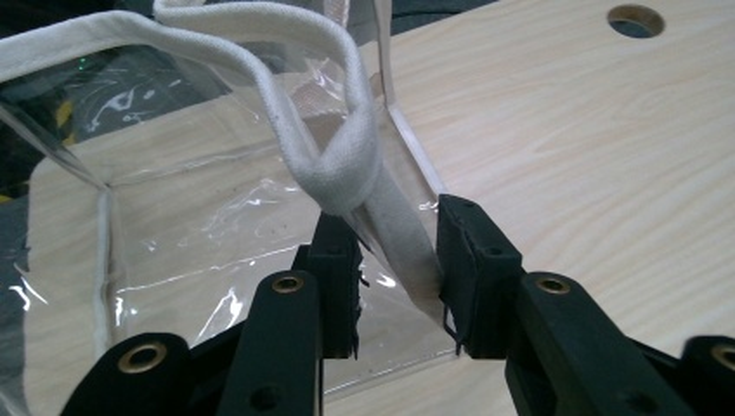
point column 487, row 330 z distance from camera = 7.9 centimeters
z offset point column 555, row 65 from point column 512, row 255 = 25.7 centimeters
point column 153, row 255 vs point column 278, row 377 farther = Point column 153, row 255
